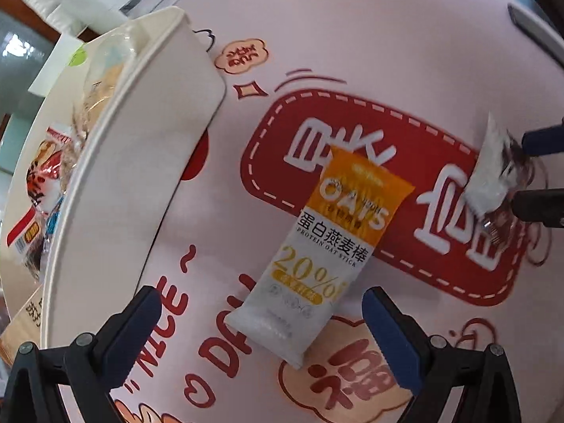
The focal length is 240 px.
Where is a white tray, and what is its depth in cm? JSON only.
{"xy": [133, 141], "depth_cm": 12.3}
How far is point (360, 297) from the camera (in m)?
0.121
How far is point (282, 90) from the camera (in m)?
0.162
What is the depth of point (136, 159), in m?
0.130
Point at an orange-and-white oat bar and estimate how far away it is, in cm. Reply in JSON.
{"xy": [324, 244], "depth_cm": 11.6}
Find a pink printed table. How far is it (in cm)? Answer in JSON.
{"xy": [359, 50], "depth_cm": 14.6}
